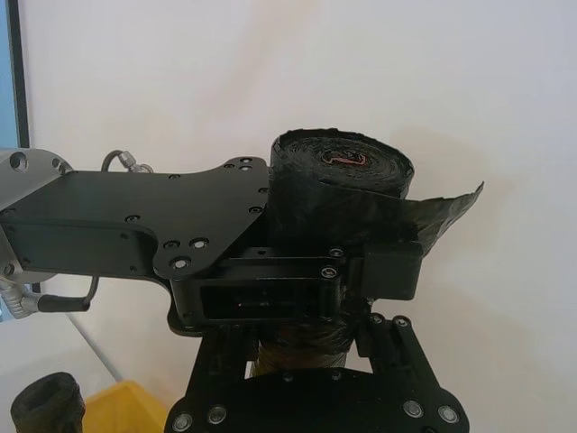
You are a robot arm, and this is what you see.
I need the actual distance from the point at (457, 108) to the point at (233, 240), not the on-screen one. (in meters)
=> 0.138 meters
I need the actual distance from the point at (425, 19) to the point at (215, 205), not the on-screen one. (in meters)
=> 0.151 meters
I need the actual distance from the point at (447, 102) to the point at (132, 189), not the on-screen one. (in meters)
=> 0.161 meters
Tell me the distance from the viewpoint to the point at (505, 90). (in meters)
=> About 0.167 meters from the camera.
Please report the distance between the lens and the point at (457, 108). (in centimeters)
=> Approximately 18.3 centimeters.
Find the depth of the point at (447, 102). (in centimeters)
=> 18.6 centimeters from the camera.
